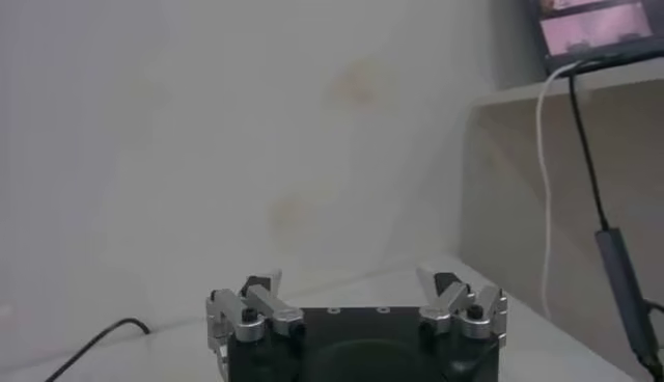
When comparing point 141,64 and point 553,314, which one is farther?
point 553,314

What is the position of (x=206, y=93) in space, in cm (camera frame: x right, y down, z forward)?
(-19.3, -15.6, 51.6)

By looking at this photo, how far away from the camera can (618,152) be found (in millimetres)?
645

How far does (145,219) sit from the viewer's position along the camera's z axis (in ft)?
1.730

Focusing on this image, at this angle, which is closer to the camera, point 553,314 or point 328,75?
point 328,75

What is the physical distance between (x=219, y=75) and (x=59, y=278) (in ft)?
1.300

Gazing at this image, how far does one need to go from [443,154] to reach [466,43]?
0.625 feet

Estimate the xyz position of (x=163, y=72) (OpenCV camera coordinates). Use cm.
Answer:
(-25.3, -18.5, 50.1)

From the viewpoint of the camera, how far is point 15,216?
0.506m

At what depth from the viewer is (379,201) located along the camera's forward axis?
0.589 m

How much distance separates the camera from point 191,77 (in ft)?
1.668

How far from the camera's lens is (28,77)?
476 millimetres

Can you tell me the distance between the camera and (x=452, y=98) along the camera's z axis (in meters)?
0.587

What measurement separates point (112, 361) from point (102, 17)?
49.5 cm

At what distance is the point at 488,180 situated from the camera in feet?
2.033

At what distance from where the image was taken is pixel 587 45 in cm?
54.1

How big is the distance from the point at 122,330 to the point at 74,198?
0.222m

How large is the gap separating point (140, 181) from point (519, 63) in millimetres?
662

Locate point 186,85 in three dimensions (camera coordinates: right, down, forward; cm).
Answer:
(-22.2, -16.7, 50.9)

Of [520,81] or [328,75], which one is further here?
[520,81]

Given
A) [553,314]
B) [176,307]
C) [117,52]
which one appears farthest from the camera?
[553,314]

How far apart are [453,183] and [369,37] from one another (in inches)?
11.23

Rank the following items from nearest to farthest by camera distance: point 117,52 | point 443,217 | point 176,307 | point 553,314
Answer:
point 117,52 → point 176,307 → point 443,217 → point 553,314
